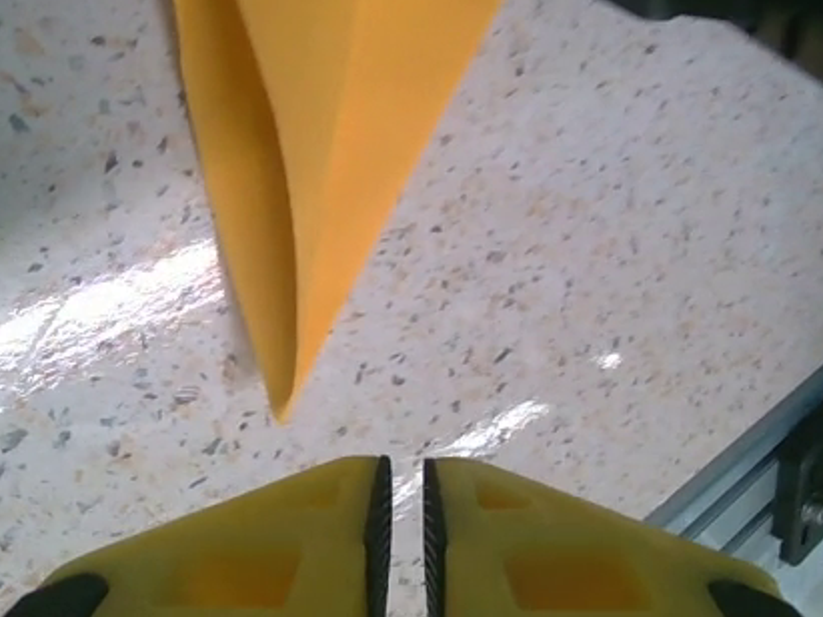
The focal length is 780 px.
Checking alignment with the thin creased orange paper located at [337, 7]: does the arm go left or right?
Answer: That's left.
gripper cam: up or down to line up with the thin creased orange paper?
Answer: I'd say up.
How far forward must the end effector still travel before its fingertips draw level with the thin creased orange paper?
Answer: Approx. 3.0 inches.
